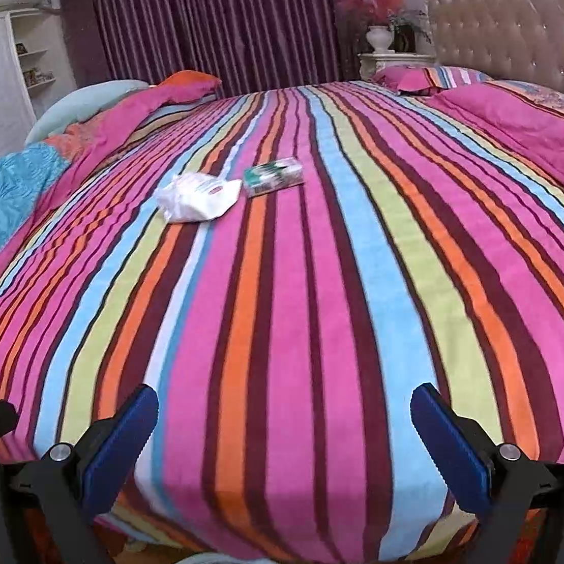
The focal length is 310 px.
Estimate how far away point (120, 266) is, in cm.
30.8
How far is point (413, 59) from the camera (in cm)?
125.1
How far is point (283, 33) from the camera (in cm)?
194.6
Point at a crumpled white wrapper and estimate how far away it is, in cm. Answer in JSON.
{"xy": [200, 197], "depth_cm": 32.3}
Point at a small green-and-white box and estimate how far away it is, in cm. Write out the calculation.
Pixel: (273, 177)
Endpoints: (243, 184), (302, 168)
Apparent size = √((302 - 243)² + (184 - 168)²) = 61 px
Physical size ≈ 7.2 cm
Depth = focal length × physical size / apparent size = 310 × 7.2 / 61 = 36.6 cm
